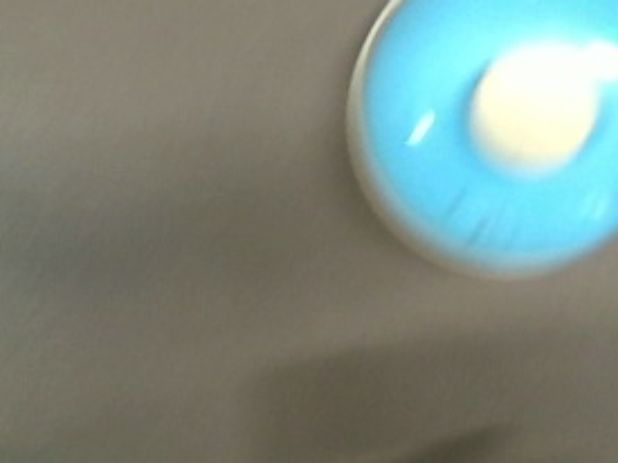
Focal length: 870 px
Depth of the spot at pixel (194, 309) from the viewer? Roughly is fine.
191 mm
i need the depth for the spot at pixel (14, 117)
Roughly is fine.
189 mm
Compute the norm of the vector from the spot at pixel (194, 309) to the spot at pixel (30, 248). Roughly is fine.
38 mm
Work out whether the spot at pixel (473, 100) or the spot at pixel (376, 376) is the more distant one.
the spot at pixel (376, 376)
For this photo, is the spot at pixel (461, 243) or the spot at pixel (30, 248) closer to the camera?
the spot at pixel (461, 243)
